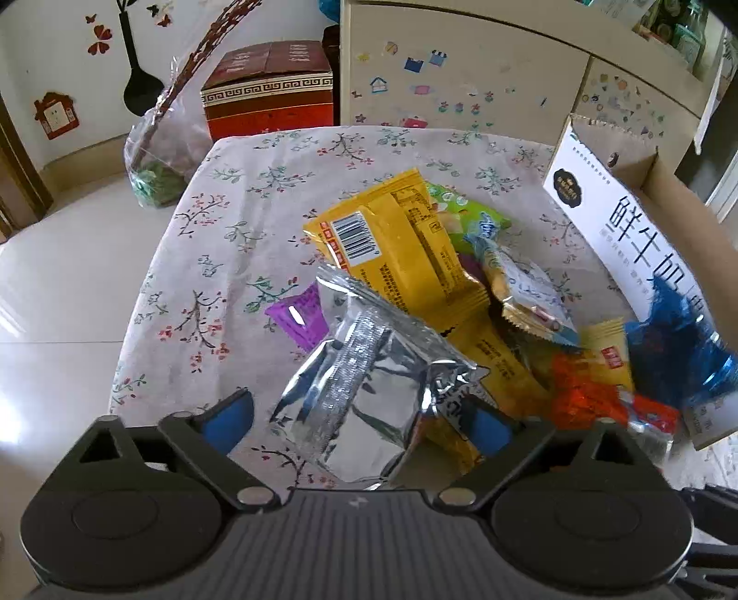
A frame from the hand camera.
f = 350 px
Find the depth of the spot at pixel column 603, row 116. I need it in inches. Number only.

11.3

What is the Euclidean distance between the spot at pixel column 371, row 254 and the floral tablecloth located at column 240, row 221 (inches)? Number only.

5.5

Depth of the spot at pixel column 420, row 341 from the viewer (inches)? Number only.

4.7

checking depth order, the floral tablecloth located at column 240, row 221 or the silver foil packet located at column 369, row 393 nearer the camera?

silver foil packet

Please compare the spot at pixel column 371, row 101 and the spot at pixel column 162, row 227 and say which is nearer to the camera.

spot at pixel column 371, row 101

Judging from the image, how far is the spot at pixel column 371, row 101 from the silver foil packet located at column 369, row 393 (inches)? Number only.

12.1

